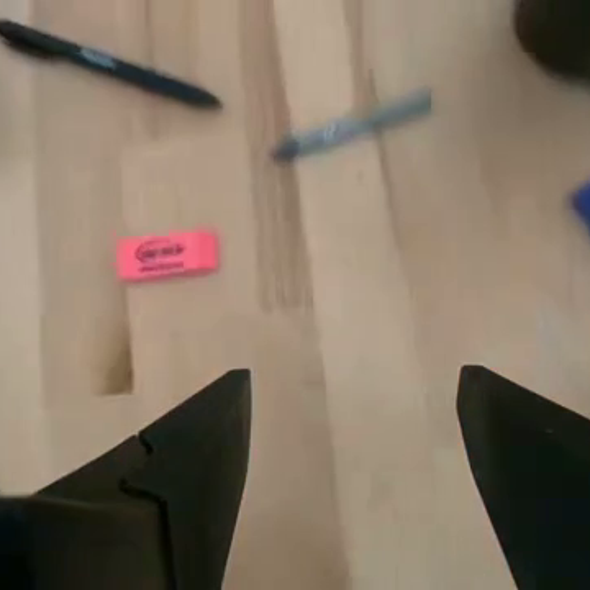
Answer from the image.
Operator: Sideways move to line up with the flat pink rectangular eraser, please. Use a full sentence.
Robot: I need to move sideways to line up with the flat pink rectangular eraser, and the move is 3.1 inches left.
